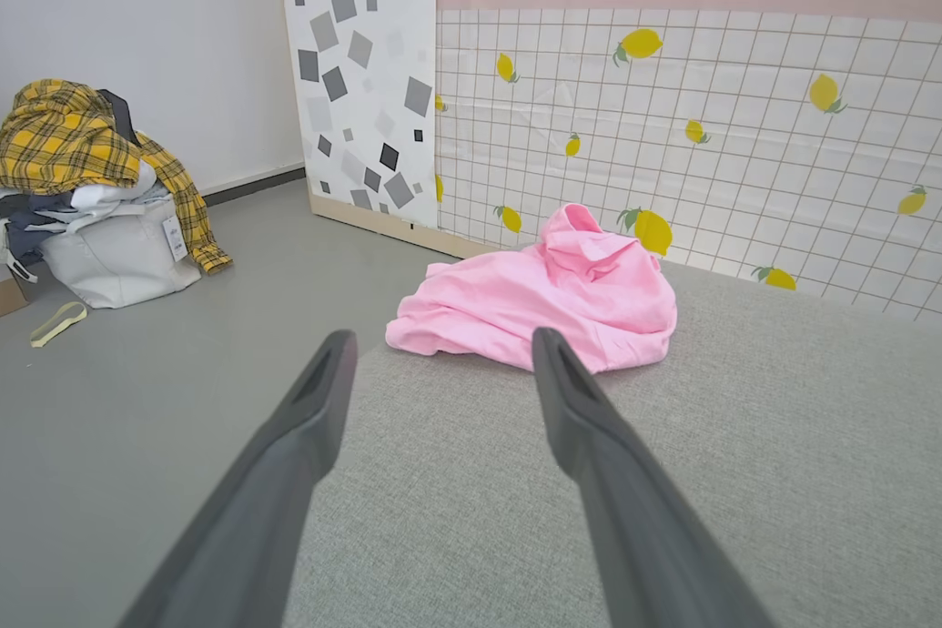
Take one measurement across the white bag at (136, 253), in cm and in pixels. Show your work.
True span ≈ 30.7 cm
Endpoints: (65, 286), (180, 233)
Span in the image = √((180 - 65)² + (286 - 233)²) = 127 px
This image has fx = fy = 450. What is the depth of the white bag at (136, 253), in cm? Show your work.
Distance from the camera = focal length · true span / span in the image = 450 · 30.7 / 127 = 108.8 cm
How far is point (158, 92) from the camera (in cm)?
143.1
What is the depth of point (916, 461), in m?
0.25
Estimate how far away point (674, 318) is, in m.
0.33
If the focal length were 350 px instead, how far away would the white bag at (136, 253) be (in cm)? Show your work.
Distance from the camera = focal length · true span / span in the image = 350 · 30.7 / 127 = 84.6 cm
